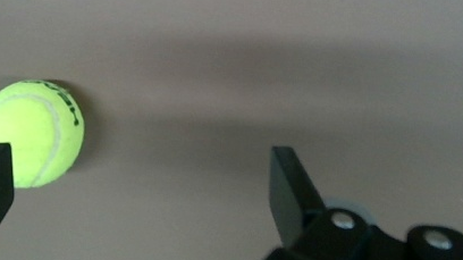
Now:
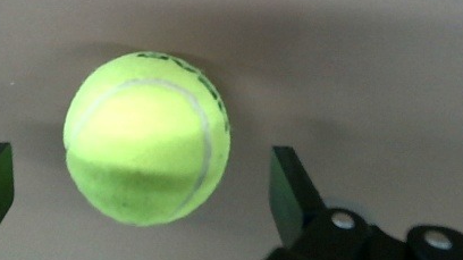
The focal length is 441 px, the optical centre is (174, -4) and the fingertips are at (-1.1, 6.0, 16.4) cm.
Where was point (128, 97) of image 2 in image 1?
[8, 105]
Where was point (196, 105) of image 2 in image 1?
[51, 108]
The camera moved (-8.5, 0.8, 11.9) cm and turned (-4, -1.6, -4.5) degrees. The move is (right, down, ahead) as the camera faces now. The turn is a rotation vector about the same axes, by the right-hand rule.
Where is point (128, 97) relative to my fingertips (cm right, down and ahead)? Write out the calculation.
Match in image 1: (8, 105)
Lens distortion: small
Corrected for the turn = (8, 105) rotated by (4, 1.6, 4.5) degrees = (17, 59)
Parallax in x = 17 − 128 = -111 px
Pixels from centre = 17 − 174 = -157 px
Depth = (focal length × move right − pixels from centre × move ahead) / parallax = (441 × (-8.5) − (-157) × 11.9) / (-111) = (-3748.5 − (-1868.3)) / (-111) = -1880.2 / (-111) = 16.9 cm
Right of the camera = (x − centre x) × depth / focal length = (128 − 174) × 16.9 / 441 = -1.8 cm
Down from the camera = (y − centre y) × depth / focal length = (97 − (-4)) × 16.9 / 441 = 3.9 cm
Offset = (right, down, depth) − fingertips = (-1.8, 3.9, 16.9) − (-1.1, 6.0, 16.4) = (-0.7, -2.1, 0.5) cm
Between the fingers? no
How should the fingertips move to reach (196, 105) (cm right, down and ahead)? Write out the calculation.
Match in image 1: (51, 108)
Lens distortion: small
Corrected for the turn = (51, 108) rotated by (4, 1.6, 4.5) degrees = (59, 66)
Parallax in x = 59 − 196 = -137 px
Pixels from centre = 59 − 174 = -115 px
Depth = (focal length × move right − pixels from centre × move ahead) / parallax = (441 × (-8.5) − (-115) × 11.9) / (-137) = (-3748.5 − (-1368.5)) / (-137) = -2380 / (-137) = 17.4 cm
Right of the camera = (x − centre x) × depth / focal length = (196 − 174) × 17.4 / 441 = 0.9 cm
Down from the camera = (y − centre y) × depth / focal length = (105 − (-4)) × 17.4 / 441 = 4.3 cm
Offset = (right, down, depth) − fingertips = (0.9, 4.3, 17.4) − (-1.1, 6.0, 16.4) = (2.0, -1.7, 1.0) cm
Between the fingers? maybe
